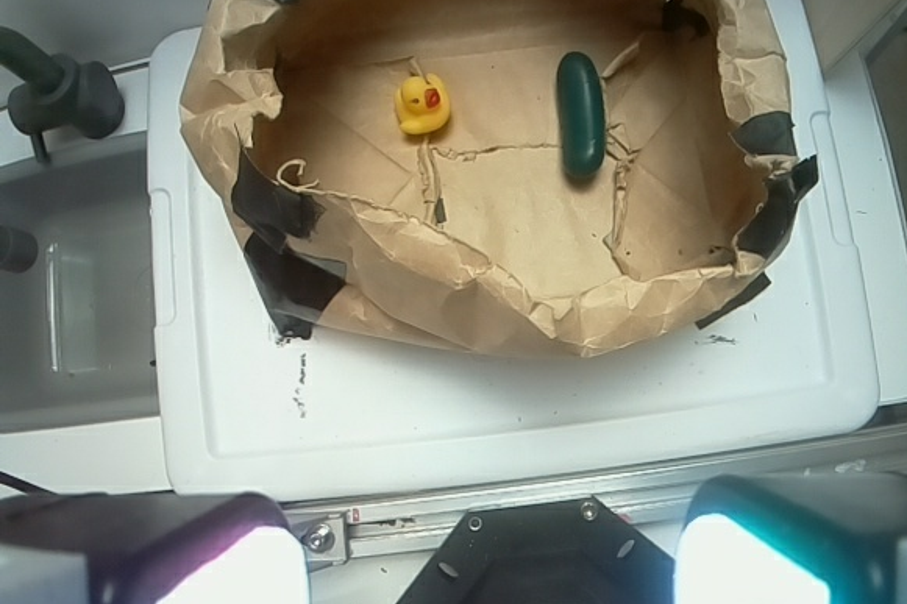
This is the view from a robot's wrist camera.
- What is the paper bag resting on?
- The paper bag is resting on a white plastic surface that looks like a lid.
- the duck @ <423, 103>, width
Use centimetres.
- About 3.2 centimeters.
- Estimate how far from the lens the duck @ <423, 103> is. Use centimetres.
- About 28.9 centimeters.
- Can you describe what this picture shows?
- An open brown paper bag patched with black tape holds a yellow rubber duck and a dark green elongated object, with a grey sink basin to the left and parts of a robot gripper at the bottom.
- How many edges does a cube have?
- Twelve edges
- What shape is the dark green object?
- It is long and rounded at both ends, like a cucumber.
